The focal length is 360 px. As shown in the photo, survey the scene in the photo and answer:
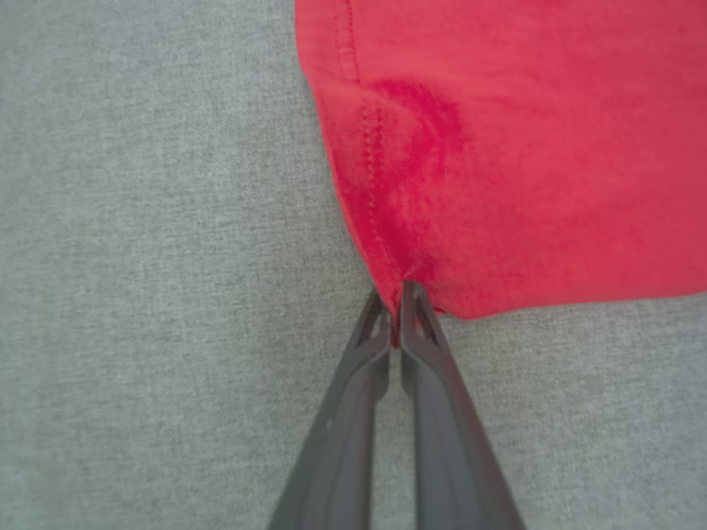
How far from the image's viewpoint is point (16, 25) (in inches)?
5.61

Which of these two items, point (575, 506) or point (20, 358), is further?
point (20, 358)

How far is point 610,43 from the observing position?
10.0cm

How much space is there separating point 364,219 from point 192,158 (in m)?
0.057

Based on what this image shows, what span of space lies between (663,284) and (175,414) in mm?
139

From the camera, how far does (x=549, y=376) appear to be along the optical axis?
0.305 feet

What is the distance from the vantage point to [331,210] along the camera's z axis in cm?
10.5

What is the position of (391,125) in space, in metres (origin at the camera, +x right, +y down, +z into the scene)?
(0.010, -0.039, 0.099)

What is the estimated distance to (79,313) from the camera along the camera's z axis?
0.111 metres

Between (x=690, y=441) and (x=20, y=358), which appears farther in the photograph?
(x=20, y=358)

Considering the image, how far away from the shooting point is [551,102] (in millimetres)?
99

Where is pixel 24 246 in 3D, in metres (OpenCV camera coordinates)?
(-0.101, -0.006, 0.117)

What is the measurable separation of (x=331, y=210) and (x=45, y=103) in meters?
0.109

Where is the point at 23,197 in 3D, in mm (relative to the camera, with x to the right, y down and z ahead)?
(-105, -22, 121)

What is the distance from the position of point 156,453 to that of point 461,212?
0.106 meters

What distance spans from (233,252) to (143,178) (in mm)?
38

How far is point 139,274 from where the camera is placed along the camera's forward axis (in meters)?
0.110

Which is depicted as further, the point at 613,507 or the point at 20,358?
the point at 20,358

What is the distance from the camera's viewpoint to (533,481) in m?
0.092

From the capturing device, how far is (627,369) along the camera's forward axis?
3.57 inches

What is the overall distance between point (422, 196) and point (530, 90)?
0.046 meters
